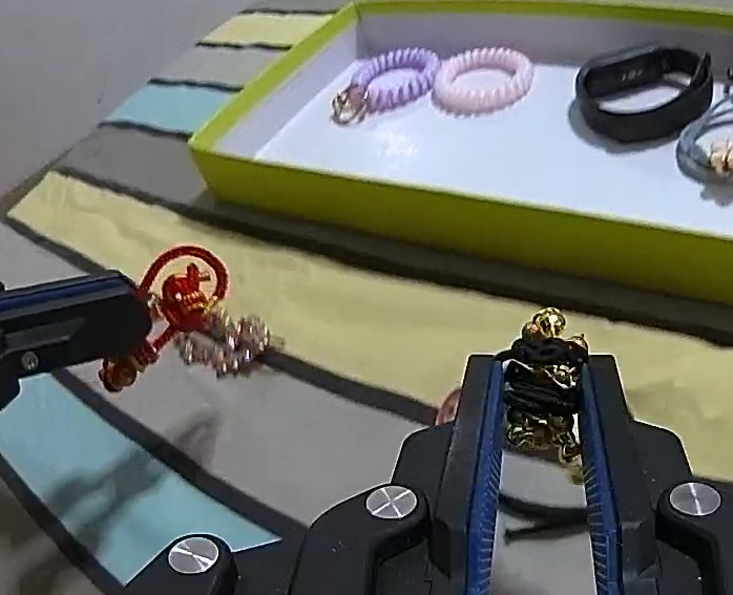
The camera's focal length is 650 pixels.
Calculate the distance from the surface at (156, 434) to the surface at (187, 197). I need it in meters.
0.142 m
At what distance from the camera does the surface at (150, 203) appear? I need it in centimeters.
33.6 cm
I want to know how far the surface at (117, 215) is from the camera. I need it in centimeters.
34.0 cm
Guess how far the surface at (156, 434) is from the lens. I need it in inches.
9.0 in
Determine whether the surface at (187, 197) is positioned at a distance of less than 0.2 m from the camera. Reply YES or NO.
NO
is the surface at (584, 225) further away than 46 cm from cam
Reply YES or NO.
NO
